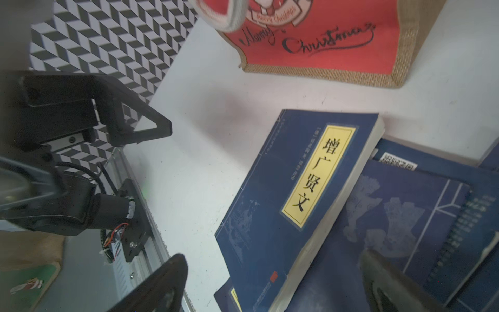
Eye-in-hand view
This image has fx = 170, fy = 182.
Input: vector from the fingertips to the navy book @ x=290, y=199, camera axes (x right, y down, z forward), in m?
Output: (0.028, -0.018, 0.067)
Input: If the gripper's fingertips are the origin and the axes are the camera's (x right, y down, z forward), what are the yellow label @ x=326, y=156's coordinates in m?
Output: (0.059, -0.055, 0.059)
